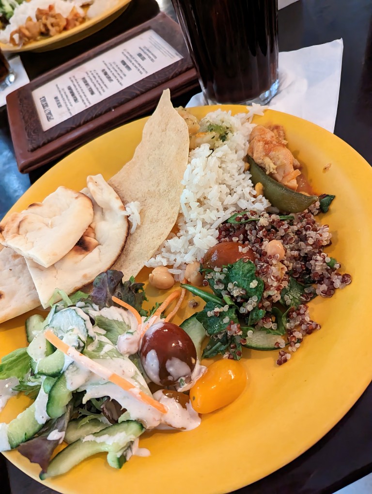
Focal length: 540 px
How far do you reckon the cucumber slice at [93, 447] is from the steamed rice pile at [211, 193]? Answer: I get 16.7cm.
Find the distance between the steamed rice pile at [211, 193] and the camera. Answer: Maybe 34.4cm.
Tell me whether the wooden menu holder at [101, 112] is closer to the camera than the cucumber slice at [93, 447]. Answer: no
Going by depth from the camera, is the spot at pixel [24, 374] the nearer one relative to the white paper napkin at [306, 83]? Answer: yes
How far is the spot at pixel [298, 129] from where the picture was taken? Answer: Close to 34.7cm.
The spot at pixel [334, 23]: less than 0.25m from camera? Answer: no
